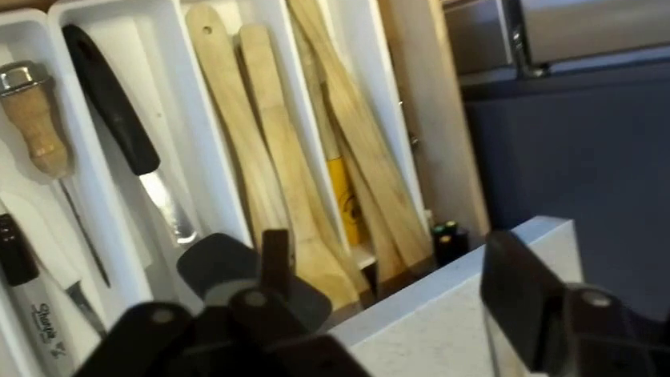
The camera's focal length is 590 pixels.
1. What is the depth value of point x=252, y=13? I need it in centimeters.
I'd estimate 50.7 centimeters.
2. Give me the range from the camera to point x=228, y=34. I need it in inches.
Point x=228, y=34 sits about 19.9 inches away.
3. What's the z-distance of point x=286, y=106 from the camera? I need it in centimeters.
Its depth is about 53.0 centimeters.
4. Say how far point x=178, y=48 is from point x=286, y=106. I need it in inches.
4.3 inches or so.
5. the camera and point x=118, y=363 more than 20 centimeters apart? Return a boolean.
false
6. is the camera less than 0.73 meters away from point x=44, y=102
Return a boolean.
true
